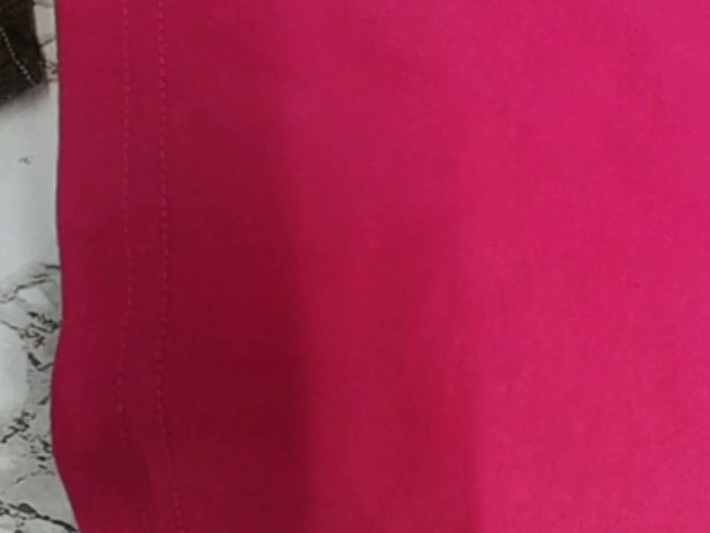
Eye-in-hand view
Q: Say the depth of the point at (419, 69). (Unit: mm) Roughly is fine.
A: 113 mm
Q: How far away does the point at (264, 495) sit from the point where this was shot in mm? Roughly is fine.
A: 112 mm
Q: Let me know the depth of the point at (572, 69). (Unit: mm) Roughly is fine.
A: 116 mm
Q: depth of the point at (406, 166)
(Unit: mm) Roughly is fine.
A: 114 mm
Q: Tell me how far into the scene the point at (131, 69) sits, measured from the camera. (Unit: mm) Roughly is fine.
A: 108 mm
